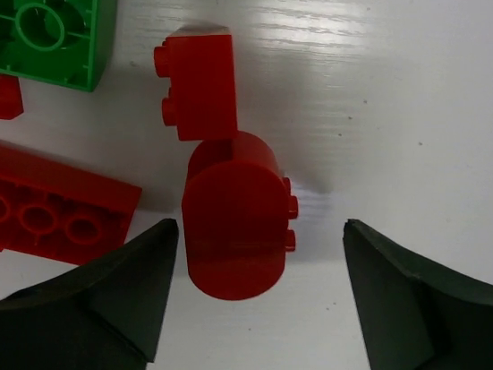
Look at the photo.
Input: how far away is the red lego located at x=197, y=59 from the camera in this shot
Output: 10.3 centimetres
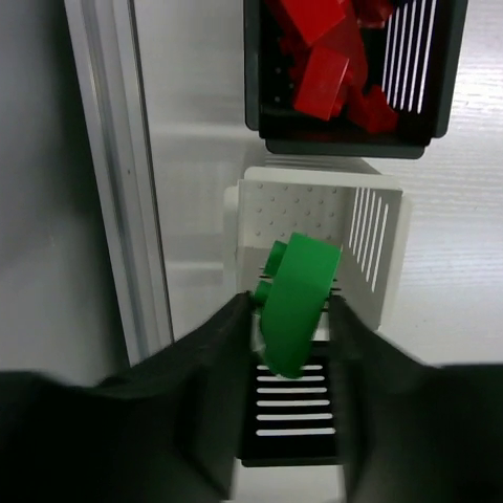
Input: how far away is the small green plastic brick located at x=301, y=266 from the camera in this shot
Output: 14.4 centimetres
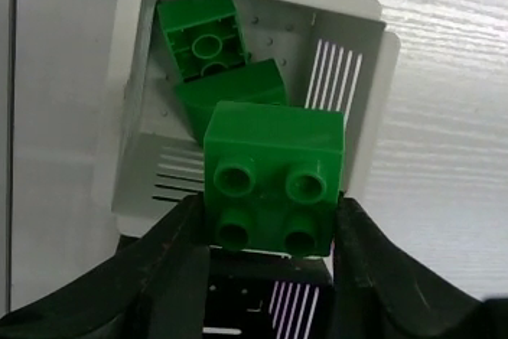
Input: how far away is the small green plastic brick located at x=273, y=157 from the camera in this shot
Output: 13.0 centimetres
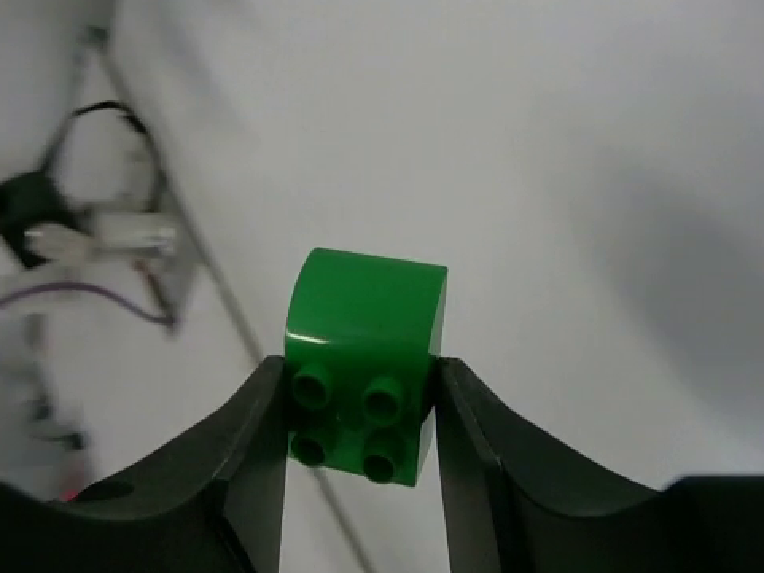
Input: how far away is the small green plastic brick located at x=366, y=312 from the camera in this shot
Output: 13.2 centimetres
